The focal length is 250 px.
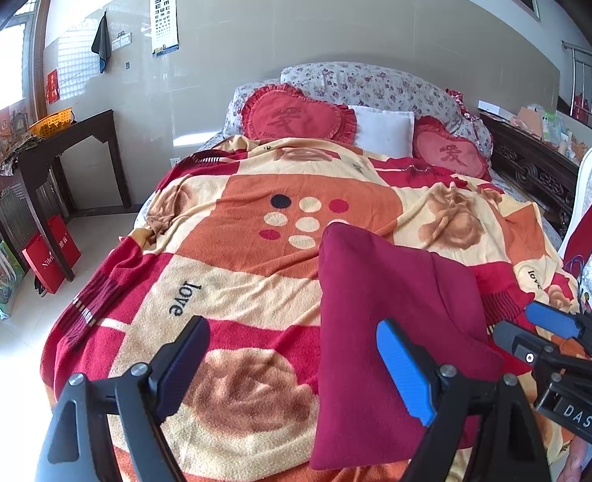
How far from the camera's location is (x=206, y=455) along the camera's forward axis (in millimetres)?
130

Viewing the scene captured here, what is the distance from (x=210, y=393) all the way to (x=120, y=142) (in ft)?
5.874

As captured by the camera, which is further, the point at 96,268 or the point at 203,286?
the point at 96,268

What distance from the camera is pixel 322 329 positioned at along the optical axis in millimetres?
208

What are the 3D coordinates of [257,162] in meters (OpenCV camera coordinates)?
(-0.088, -0.180, 0.534)

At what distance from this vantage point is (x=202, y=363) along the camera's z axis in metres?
0.214

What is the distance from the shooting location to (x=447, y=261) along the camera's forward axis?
0.261 meters

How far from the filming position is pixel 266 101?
85.9 cm

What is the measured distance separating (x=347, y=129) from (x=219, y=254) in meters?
0.706

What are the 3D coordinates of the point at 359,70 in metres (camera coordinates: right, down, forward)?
(0.280, -0.755, 0.856)

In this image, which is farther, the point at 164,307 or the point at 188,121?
the point at 188,121

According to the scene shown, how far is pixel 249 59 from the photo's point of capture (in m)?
1.030

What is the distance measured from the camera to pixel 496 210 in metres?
0.435

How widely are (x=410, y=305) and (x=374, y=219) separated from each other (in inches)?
8.11

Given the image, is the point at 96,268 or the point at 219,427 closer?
the point at 219,427

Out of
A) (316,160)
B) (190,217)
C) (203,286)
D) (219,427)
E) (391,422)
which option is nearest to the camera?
(391,422)

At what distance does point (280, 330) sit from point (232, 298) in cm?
7.2

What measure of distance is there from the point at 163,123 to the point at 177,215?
1224 mm

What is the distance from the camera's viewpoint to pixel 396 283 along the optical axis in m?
0.237

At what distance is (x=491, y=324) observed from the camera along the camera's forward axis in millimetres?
243

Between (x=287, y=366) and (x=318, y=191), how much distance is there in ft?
0.984

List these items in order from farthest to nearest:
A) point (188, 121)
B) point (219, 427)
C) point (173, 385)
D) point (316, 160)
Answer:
point (188, 121)
point (316, 160)
point (219, 427)
point (173, 385)

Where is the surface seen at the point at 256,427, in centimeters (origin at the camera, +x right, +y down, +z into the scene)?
(-3.3, 15.9, 16.2)
